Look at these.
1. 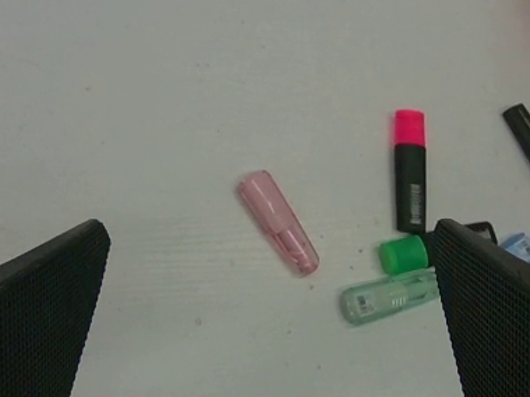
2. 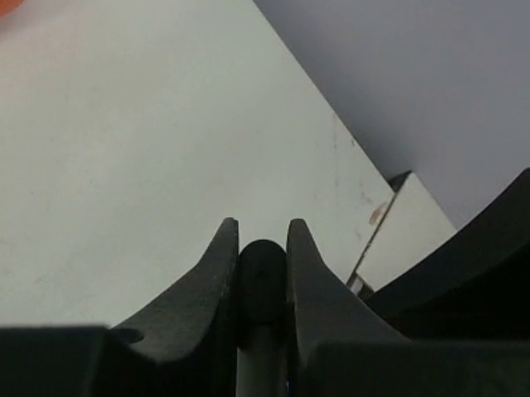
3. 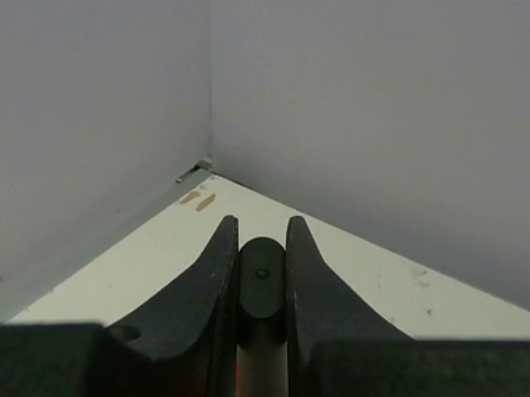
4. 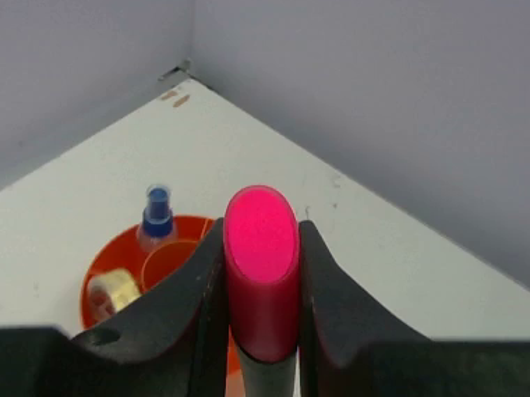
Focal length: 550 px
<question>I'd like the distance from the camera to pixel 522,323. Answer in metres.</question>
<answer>0.552 m</answer>
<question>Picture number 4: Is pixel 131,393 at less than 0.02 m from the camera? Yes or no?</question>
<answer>no</answer>
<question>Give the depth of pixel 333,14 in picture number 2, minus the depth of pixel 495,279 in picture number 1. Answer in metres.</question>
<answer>0.517 m</answer>
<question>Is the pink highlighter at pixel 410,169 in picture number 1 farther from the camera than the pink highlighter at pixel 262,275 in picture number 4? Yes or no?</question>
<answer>yes</answer>
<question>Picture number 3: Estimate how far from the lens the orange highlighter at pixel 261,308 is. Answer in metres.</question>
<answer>0.106 m</answer>
